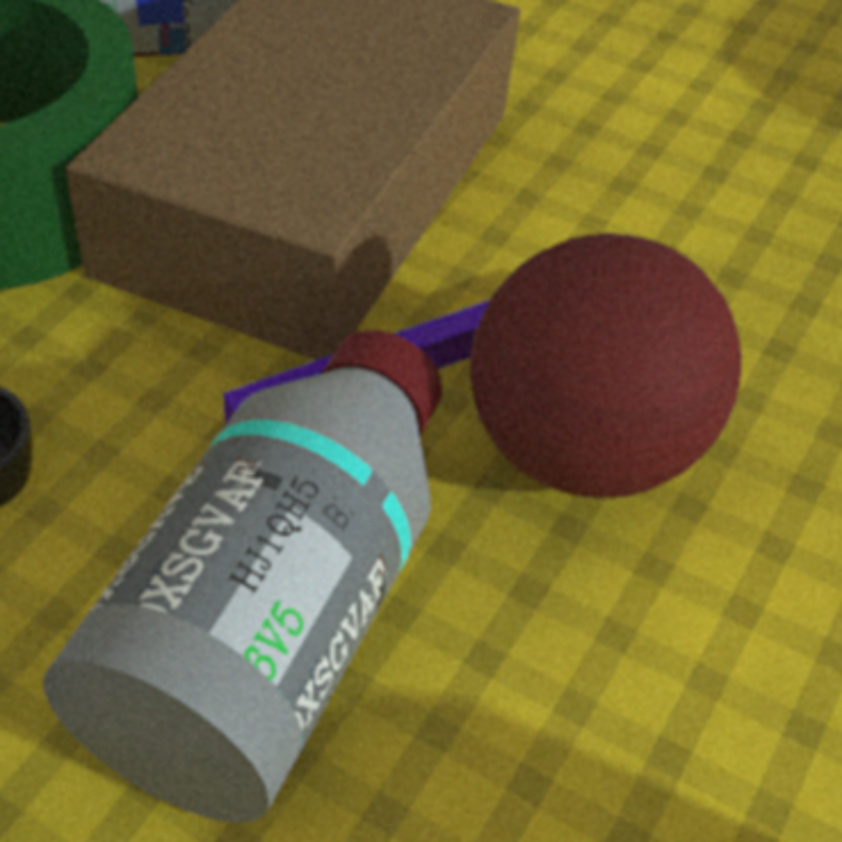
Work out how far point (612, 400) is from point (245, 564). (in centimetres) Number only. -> 9.5
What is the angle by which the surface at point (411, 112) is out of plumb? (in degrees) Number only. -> 90
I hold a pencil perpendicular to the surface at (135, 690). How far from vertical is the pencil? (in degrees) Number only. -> 89
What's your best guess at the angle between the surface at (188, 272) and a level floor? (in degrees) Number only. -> 90
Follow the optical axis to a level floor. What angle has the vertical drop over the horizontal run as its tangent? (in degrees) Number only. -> 47
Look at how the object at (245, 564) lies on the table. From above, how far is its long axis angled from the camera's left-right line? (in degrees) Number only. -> 67
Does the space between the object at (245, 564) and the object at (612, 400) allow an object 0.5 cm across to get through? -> Yes
